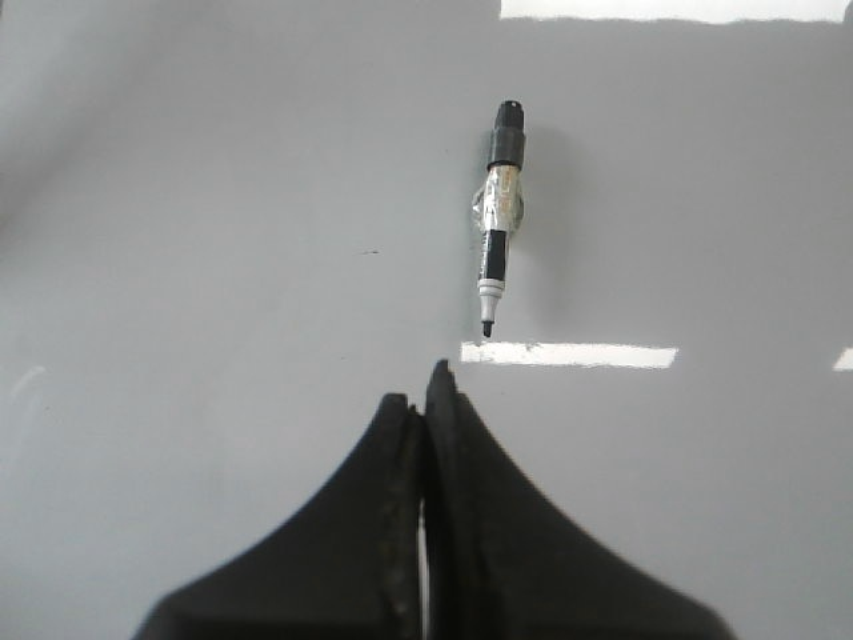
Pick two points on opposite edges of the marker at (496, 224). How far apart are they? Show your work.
Physical span ≈ 12.6 cm
Endpoints: (495, 318), (499, 104)
Apparent span = √((499 − 495)² + (318 − 104)²) = 214 px
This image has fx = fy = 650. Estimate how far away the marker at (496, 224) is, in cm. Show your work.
Distance = focal length × physical span / apparent span = 650 × 12.6 / 214 = 38.3 cm
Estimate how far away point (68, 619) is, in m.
0.34
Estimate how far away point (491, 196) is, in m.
0.36
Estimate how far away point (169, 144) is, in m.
0.39
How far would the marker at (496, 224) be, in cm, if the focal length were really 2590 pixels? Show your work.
Distance = focal length × physical span / apparent span = 2590 × 12.6 / 214 = 152.5 cm
